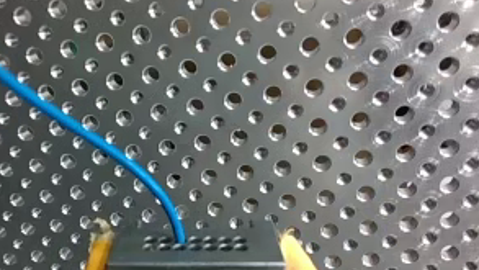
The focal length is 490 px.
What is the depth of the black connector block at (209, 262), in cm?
10.9
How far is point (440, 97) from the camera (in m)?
0.23
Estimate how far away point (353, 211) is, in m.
0.27
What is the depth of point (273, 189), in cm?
26.8
